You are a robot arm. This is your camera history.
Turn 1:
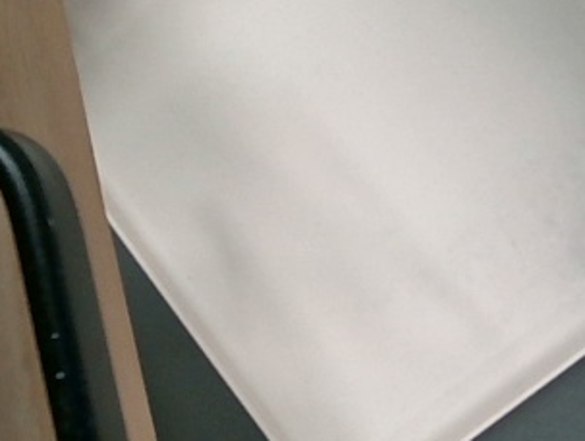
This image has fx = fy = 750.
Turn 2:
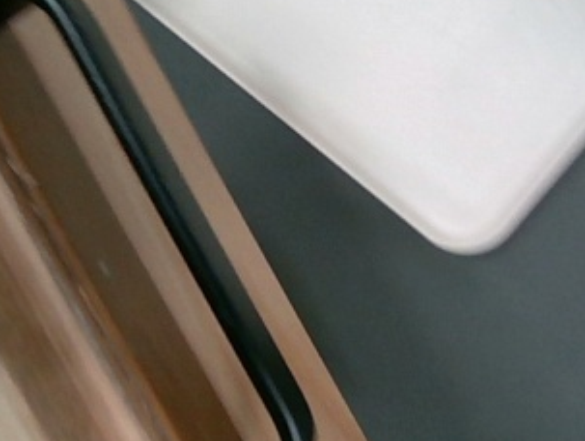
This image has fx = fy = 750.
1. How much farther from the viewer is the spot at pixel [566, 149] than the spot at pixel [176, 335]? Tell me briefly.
Approximately 0.195 m.
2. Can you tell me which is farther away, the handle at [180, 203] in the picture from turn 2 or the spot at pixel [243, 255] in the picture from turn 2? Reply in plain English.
The spot at pixel [243, 255] in the picture from turn 2, by depth.
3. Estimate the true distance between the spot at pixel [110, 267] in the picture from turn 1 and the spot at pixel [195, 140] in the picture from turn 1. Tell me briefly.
Close to 0.174 m.
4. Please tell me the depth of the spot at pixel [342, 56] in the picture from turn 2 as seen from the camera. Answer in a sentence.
The depth is 0.462 m.
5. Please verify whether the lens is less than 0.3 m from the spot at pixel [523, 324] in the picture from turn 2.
Nope.
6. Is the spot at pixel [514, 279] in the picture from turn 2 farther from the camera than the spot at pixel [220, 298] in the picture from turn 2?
Yep.
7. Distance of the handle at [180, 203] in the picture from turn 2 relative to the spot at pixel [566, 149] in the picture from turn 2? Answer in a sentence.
It comes to 0.287 m.
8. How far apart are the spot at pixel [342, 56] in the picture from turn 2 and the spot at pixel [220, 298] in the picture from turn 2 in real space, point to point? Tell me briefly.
Roughly 0.280 m in a straight line.
